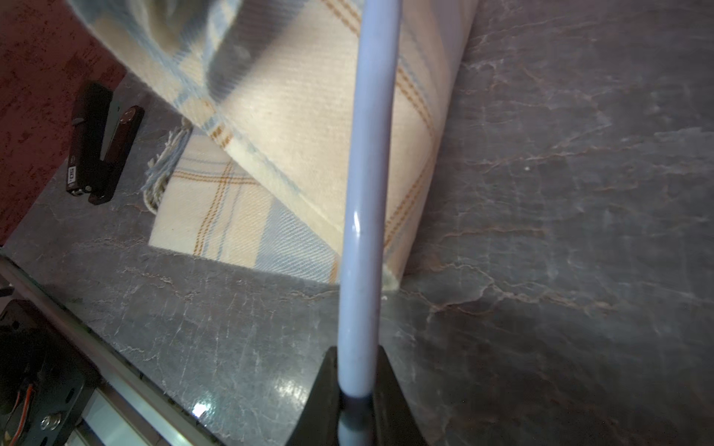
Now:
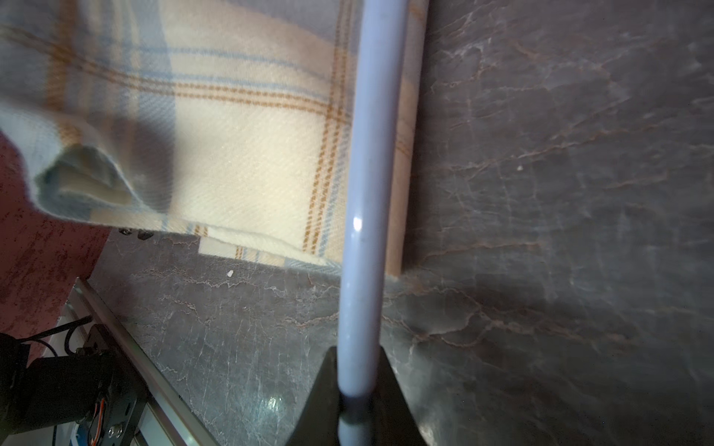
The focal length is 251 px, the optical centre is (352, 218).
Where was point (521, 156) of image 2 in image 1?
[528, 159]
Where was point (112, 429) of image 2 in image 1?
[46, 420]
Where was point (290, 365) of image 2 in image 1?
[296, 337]
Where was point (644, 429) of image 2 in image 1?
[622, 372]
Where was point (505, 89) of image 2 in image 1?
[515, 103]
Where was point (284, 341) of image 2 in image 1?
[289, 314]
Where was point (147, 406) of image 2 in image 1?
[97, 391]
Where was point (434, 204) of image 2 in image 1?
[451, 192]
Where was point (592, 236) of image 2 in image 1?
[585, 226]
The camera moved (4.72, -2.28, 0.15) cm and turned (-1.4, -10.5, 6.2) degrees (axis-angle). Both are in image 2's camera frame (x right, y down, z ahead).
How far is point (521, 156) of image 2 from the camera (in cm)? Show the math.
In image 1: (528, 159)
Lens distortion: small
Without the rotation = (528, 159) rotated by (1.4, 10.5, -6.2) degrees = (600, 117)
Disparity in x = 600 - 521 = 79 px
Pixels from centre = 600 - 352 = 248 px
Depth = (focal length * move right - pixels from centre * move ahead) / disparity = (251 * 4.72 - 248 * 0.15) / 79 = (1184.72 - 37.2) / 79 = 1147.52 / 79 = 14.5 cm
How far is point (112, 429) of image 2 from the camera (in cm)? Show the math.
In image 1: (46, 420)
Lens distortion: small, but non-square pixels can throw off triangulation
Depth ≈ 25.1 cm
